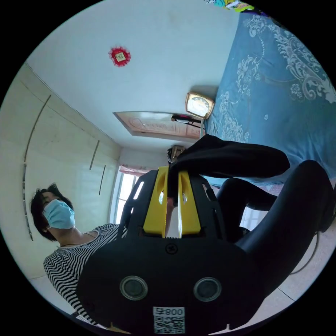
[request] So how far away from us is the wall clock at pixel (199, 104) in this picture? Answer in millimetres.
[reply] Maybe 1399 mm.
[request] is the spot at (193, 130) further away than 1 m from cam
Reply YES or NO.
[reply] YES
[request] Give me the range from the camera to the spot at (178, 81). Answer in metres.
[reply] That's 1.105 m.
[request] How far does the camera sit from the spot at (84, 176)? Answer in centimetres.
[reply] Looks like 283.8 cm.
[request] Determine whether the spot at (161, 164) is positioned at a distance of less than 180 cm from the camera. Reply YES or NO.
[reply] NO
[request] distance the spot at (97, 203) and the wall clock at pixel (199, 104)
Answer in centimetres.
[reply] Roughly 471.8 cm in a straight line.
